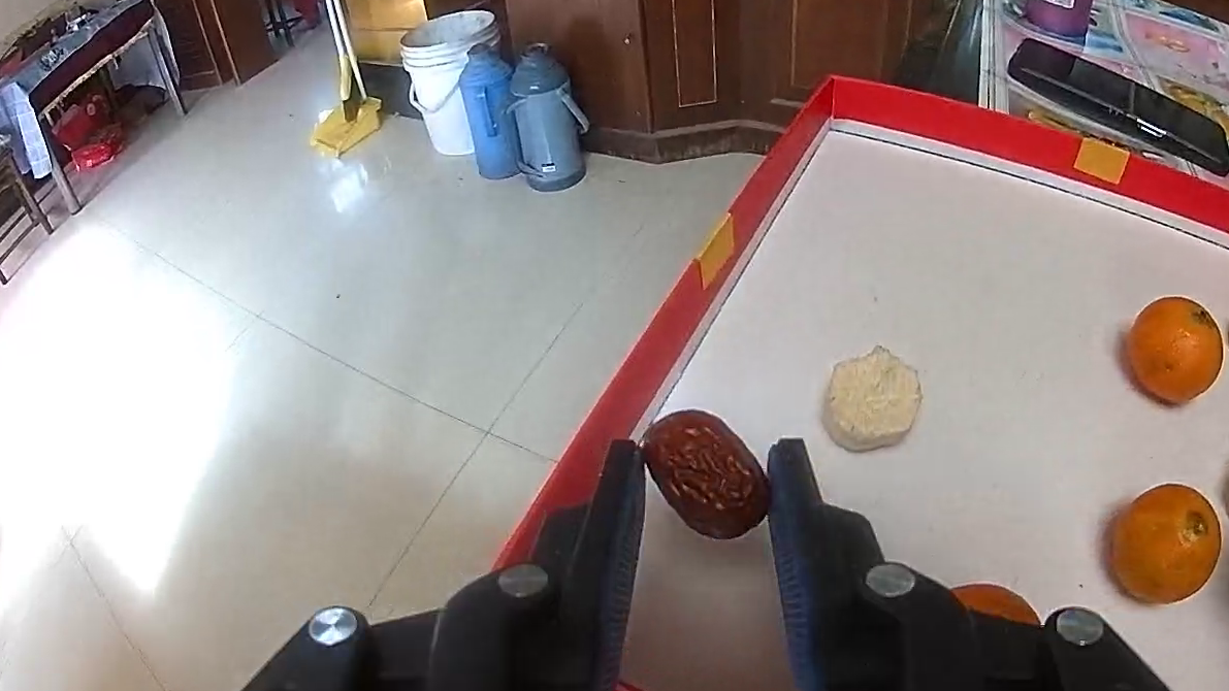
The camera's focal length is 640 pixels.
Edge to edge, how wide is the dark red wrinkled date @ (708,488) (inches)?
0.7
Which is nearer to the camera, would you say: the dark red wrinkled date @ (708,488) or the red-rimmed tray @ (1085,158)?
dark red wrinkled date
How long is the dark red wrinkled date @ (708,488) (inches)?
1.1
